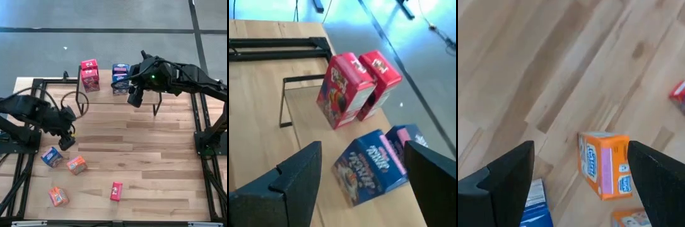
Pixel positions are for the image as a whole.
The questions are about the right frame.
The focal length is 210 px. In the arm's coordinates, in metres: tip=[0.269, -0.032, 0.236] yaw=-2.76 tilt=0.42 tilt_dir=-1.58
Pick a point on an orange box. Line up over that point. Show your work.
Orange box: pixel (605, 164)
Going straight down, the gripper lands at: (547, 131)
Offset right in the picture ≈ 0.058 m
Offset up in the picture ≈ -0.035 m
Picture right, in the arm's axes = (cos(yaw), sin(yaw)) = (cos(-2.76), sin(-2.76)) = (-0.928, -0.372)
Picture up, in the arm's axes = (-sin(yaw), cos(yaw)) = (0.372, -0.928)
Move = offset right × picture right + offset up × picture up = 0.058 × (-0.928, -0.372) + (-0.035) × (0.372, -0.928) = (-0.067, 0.011) m
Target = tip + move = (0.269, -0.032) + (-0.067, 0.011) = (0.202, -0.021) m
Length of the move = √((-0.067)² + 0.011²) = 0.068 m
Lined up before moving (within 0.02 m)? 0.068 ≥ 0.02, so no
